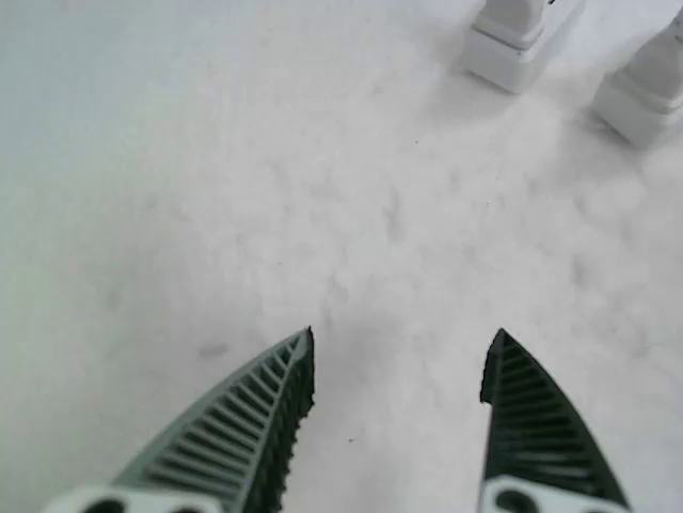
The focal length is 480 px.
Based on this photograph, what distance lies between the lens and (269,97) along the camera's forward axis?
221 mm

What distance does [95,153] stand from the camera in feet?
0.779

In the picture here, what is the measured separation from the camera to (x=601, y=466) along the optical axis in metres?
0.081

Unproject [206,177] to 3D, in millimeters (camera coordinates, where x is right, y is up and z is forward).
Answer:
(-61, 37, 217)

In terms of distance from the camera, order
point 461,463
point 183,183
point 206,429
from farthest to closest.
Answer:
point 183,183, point 461,463, point 206,429

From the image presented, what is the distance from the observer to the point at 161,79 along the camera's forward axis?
0.241 m

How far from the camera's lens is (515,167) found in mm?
182

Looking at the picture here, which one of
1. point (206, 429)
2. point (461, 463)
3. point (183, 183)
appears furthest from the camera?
point (183, 183)

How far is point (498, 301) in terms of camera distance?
0.171 metres

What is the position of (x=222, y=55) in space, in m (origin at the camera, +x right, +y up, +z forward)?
(-0.058, 0.099, 0.236)

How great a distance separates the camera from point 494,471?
0.269 ft

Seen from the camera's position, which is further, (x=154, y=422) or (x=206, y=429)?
(x=154, y=422)

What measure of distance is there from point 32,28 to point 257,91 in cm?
16.0

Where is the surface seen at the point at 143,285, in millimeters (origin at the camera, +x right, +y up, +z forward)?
(-85, -11, 207)

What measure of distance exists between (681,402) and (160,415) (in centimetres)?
18.1

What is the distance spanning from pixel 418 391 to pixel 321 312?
47mm

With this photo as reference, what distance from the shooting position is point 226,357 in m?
0.190

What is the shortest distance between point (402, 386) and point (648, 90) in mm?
132

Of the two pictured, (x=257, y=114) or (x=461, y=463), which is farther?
(x=257, y=114)

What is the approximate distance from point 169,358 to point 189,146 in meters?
0.097

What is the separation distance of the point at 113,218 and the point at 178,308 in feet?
0.189

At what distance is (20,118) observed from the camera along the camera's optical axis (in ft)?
0.849
